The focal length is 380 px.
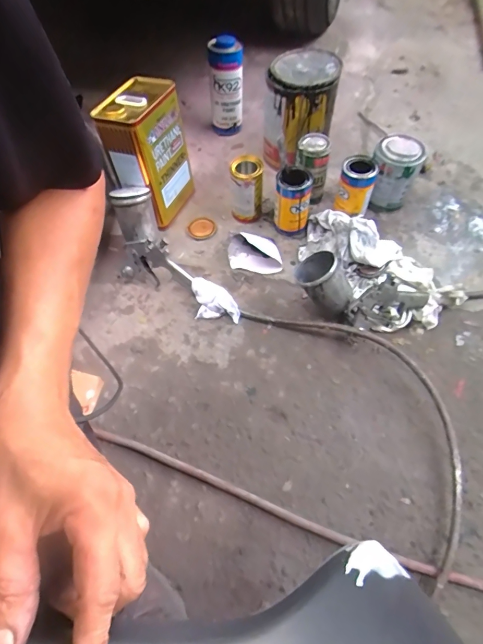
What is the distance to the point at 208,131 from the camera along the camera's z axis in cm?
106.7

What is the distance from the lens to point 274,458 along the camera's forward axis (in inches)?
25.03

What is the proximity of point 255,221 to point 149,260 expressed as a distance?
26.1 cm

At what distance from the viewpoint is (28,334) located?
0.860 feet

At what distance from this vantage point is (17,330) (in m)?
0.26

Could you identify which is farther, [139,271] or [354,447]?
[139,271]

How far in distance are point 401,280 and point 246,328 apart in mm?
308

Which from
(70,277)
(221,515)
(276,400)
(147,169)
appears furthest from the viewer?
(147,169)

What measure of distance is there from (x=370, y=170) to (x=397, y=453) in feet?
1.74

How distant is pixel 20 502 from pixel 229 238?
0.68 meters

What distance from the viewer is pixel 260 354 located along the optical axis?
0.72 m

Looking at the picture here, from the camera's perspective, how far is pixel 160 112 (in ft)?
2.46

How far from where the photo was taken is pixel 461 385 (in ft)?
2.20

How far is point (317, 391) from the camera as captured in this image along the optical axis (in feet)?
2.23

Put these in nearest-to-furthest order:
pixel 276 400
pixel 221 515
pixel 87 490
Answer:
1. pixel 87 490
2. pixel 221 515
3. pixel 276 400

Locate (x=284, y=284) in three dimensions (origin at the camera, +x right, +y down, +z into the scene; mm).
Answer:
(88, -77, 783)

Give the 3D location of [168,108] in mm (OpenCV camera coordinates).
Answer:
(-145, -421, 753)

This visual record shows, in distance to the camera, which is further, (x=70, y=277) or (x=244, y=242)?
(x=244, y=242)

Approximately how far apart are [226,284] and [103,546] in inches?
24.69

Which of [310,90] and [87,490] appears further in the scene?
[310,90]

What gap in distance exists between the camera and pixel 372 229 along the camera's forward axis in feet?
2.49

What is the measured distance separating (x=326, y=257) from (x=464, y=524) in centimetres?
47.0

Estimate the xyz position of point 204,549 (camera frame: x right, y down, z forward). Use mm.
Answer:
(-56, 345, 578)
